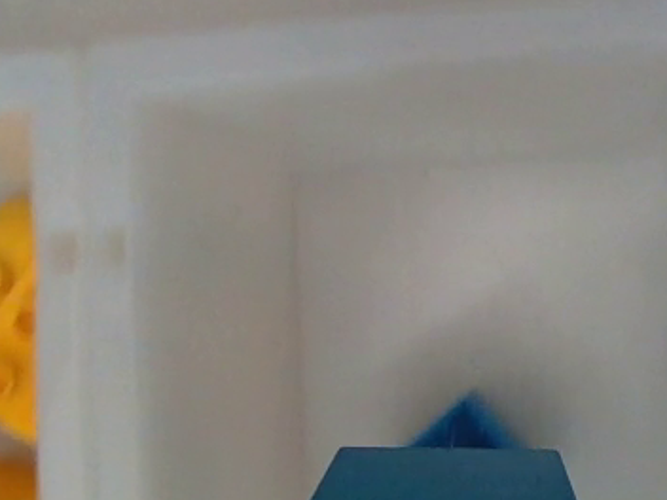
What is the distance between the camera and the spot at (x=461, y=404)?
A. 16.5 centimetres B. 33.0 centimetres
A.
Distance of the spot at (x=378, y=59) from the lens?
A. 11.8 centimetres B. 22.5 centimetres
A.
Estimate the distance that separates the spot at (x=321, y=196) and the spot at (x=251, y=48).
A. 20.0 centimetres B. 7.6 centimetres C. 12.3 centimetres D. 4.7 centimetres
B.
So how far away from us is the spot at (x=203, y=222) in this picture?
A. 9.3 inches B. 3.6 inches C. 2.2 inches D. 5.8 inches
D.
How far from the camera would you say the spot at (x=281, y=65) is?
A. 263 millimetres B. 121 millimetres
B.
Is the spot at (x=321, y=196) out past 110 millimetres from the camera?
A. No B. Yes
B.
